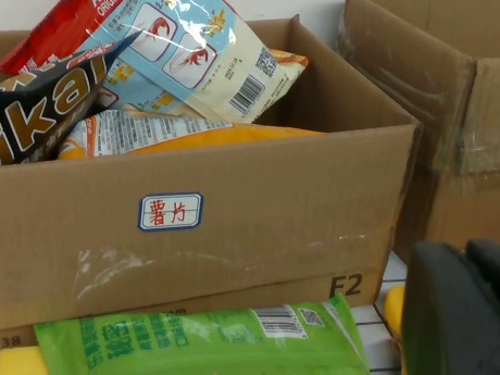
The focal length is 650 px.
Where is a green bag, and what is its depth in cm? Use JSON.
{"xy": [308, 337], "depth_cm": 39.1}
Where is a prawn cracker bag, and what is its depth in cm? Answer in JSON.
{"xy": [197, 62], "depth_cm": 47.7}
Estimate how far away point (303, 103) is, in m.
0.57
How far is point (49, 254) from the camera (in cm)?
37.0
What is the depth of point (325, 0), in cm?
59.3
